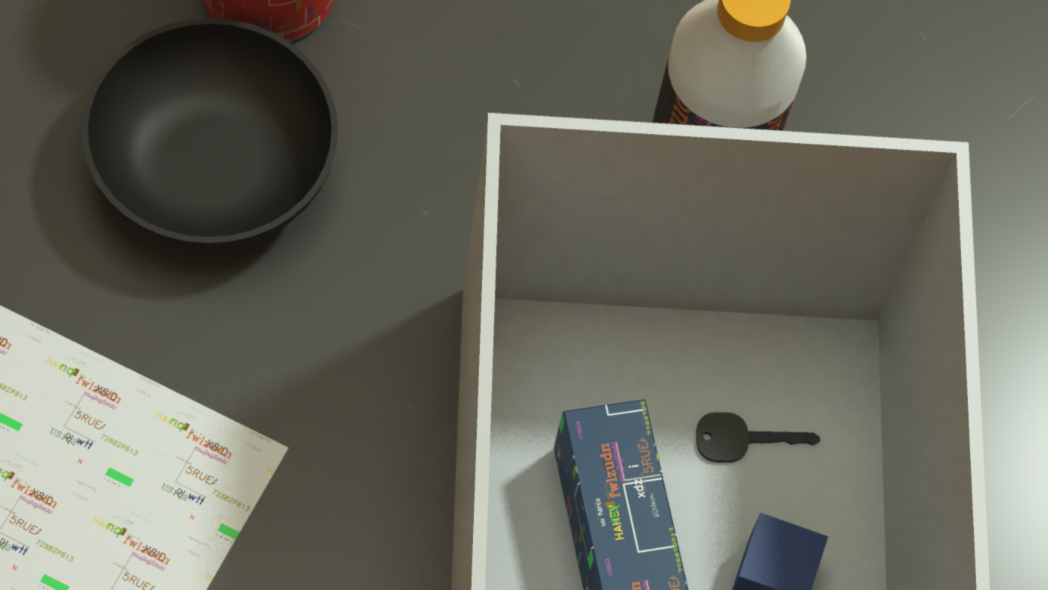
How far is the key located at 738,437 from where the picture was taken? Use metres. Answer: 1.28
If I'm looking through this camera, how far away is the point at 729,409? Use metres. Answer: 1.28
Tell me the distance from the camera to the point at 838,293. Use metres. Answer: 1.28
Work out how far the point at 741,72 is from the camera's viewpoint. Use metres. Answer: 1.22
From the camera, how far is the point at 102,1? Use metres. Answer: 1.35
